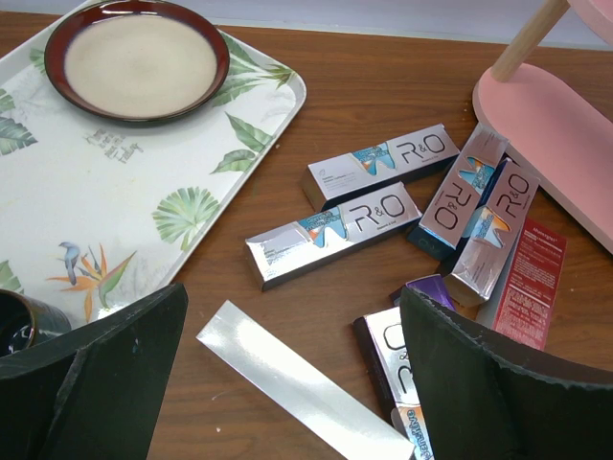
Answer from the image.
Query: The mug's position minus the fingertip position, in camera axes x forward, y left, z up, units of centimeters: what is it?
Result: (11.1, 18.8, -3.3)
